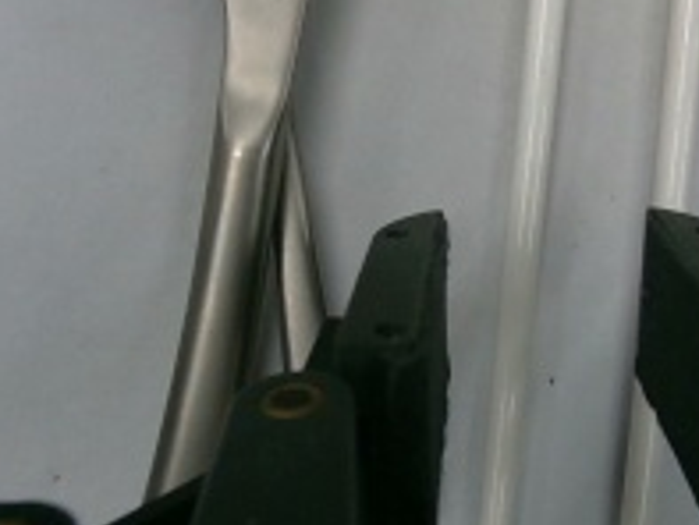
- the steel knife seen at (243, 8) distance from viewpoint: 5.0 in
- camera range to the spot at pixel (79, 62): 5.7 in
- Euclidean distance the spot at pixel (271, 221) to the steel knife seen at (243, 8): 1.4 in
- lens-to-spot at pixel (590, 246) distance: 5.2 in
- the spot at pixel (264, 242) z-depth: 5.2 in
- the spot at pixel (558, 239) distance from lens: 5.3 in
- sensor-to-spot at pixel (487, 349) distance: 5.3 in
